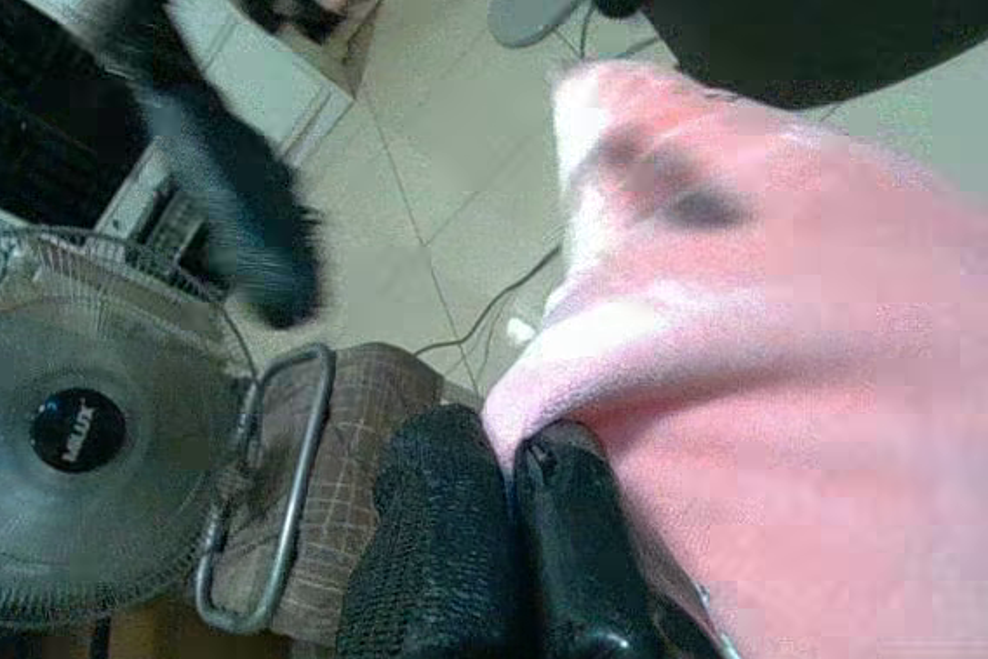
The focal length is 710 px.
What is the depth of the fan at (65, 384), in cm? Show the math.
Physical size ≈ 46.0 cm
Edge pixels: (65, 230), (65, 621)
Size in the image = 621 − 230 = 391 px
Depth = focal length × physical size / size in the image = 710 × 46.0 / 391 = 83.5 cm
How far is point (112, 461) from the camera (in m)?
0.793
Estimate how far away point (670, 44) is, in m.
1.038
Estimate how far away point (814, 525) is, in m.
0.095
